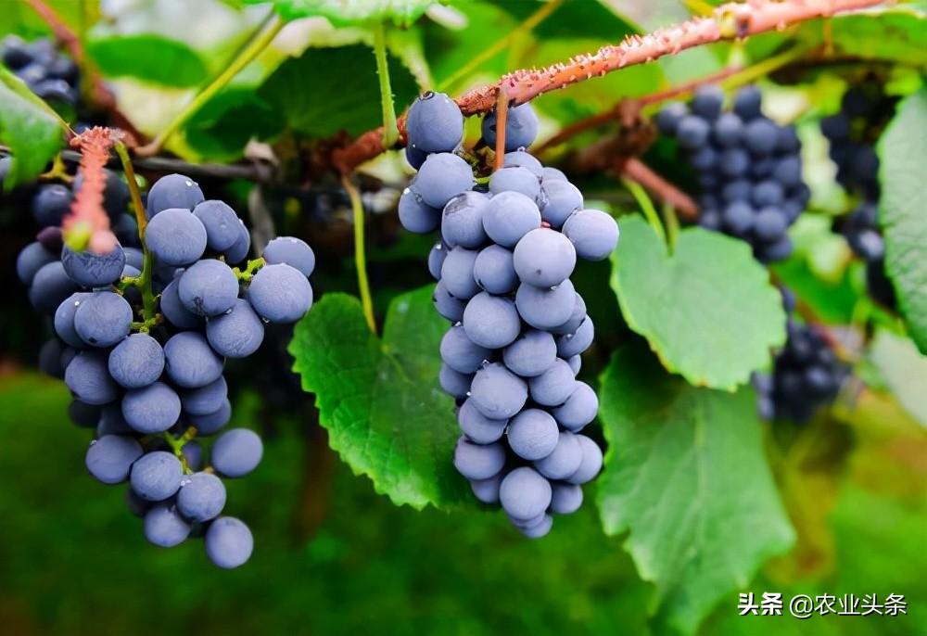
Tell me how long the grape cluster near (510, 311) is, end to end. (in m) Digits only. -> 0.127
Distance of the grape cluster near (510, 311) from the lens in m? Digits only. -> 0.274
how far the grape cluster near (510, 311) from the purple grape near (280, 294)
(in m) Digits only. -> 0.068
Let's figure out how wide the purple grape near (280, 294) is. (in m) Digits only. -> 0.017
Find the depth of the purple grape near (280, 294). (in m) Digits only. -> 0.289
